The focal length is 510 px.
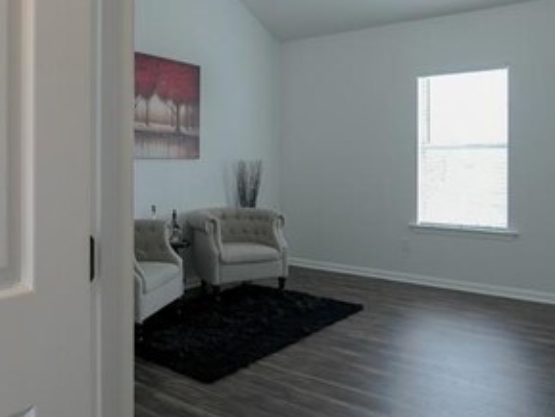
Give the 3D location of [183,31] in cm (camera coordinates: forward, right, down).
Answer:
(486, -95, -177)

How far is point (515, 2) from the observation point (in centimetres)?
482

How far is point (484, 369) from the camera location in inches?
133

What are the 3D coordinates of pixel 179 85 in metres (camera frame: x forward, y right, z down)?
(4.81, -0.97, -1.21)

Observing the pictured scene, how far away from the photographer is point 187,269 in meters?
5.03

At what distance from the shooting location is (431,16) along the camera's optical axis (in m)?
5.23

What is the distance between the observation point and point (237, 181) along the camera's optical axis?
18.4 ft

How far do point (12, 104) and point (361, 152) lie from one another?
205 inches

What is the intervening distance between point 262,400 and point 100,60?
2353mm

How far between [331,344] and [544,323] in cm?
184

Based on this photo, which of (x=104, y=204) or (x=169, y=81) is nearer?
(x=104, y=204)

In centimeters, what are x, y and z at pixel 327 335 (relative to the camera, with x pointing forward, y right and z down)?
(393, 35, 93)

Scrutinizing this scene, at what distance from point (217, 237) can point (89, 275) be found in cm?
374

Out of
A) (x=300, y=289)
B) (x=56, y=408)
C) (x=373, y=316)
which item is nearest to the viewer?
(x=56, y=408)

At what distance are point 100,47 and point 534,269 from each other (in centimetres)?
494

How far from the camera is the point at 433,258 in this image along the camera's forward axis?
17.9ft

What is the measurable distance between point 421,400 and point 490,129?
3137 millimetres

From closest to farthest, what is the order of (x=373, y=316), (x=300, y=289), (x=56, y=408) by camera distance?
1. (x=56, y=408)
2. (x=373, y=316)
3. (x=300, y=289)

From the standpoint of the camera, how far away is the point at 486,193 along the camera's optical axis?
205 inches

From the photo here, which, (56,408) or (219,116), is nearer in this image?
(56,408)

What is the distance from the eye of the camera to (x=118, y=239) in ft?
3.35

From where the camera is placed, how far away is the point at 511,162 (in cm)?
501

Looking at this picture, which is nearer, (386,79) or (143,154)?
(143,154)
